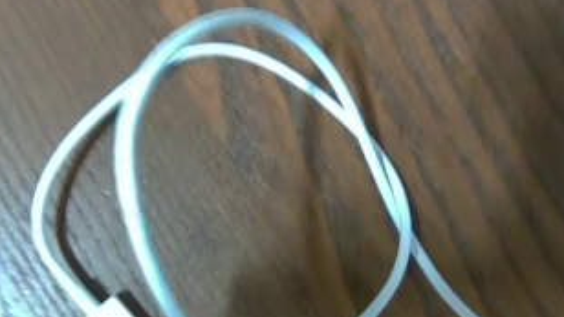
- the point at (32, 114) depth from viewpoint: 159 mm.
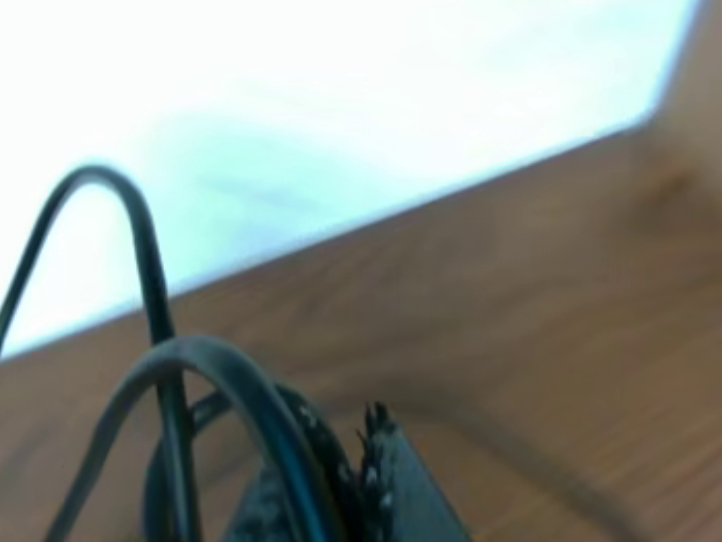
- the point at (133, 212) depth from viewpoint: 407 mm.
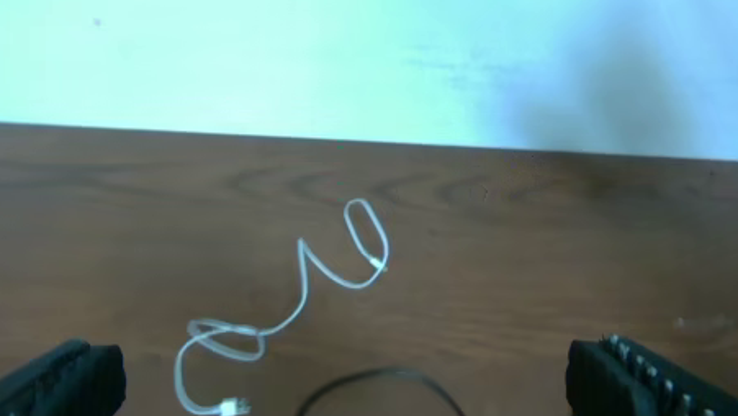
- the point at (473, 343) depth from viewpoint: 597 mm.
